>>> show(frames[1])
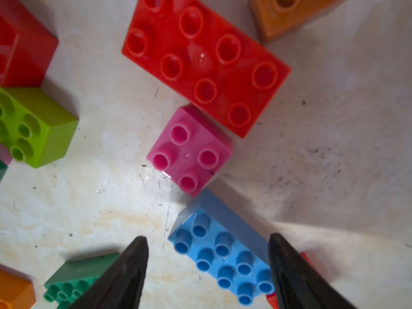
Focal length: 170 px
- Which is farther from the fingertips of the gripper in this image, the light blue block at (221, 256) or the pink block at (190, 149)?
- The pink block.
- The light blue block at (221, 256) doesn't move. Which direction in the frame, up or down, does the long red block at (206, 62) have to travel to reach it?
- Down.
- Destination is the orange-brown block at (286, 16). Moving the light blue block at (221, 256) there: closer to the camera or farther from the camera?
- Closer.
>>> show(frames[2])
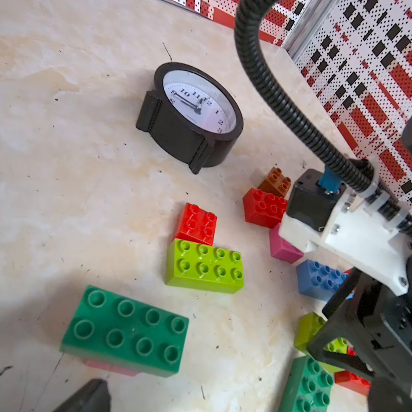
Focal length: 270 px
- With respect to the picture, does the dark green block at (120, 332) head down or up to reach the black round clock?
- Up.
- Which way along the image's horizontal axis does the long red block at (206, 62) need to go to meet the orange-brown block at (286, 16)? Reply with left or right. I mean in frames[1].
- Right.
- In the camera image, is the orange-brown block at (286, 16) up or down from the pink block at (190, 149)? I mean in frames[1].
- Up.
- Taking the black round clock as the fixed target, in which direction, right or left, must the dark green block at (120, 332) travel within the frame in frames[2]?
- Right.
